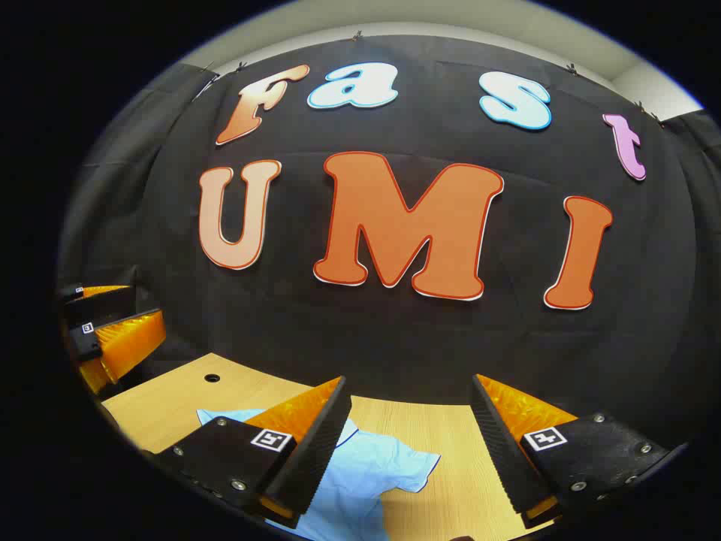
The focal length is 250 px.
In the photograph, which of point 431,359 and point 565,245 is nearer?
point 565,245

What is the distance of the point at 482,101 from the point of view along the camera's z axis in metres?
0.36

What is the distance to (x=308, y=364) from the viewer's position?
578 mm

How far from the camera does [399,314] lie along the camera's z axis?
1.570 feet

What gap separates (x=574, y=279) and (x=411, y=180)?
42.5 cm

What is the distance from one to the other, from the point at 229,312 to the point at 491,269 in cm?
66.5

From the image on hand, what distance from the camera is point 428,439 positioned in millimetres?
385

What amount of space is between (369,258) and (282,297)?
0.23 metres

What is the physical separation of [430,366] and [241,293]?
0.51 m

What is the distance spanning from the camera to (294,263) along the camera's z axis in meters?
0.51

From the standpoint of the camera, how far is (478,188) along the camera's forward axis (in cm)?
39.6

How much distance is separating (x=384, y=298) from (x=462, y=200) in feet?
0.88

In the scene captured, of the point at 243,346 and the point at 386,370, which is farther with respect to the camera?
the point at 243,346

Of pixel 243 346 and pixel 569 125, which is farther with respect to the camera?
pixel 243 346

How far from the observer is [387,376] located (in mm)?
529

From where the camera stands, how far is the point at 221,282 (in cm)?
58.3

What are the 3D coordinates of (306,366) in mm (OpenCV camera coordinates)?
(-154, 281, 582)

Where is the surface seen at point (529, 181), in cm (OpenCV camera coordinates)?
(33.0, -21.2, 36.7)

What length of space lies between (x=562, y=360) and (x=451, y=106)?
0.74 m

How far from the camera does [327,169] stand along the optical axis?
1.506ft

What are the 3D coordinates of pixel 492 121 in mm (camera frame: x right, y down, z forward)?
(259, -373, 366)
